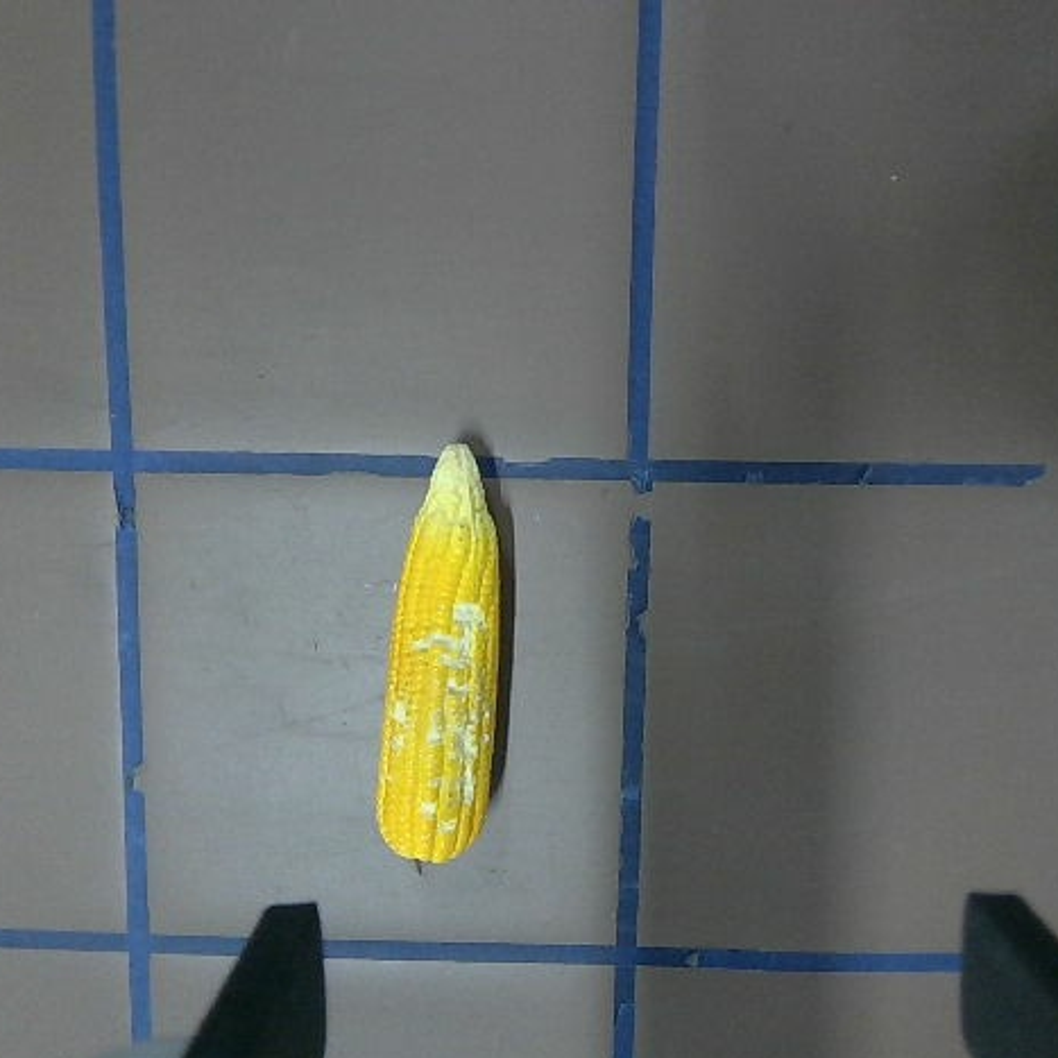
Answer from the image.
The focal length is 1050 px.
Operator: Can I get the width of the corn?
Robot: approximately 4.6 cm
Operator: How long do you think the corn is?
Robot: approximately 18.2 cm
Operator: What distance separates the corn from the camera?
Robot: approximately 45.4 cm
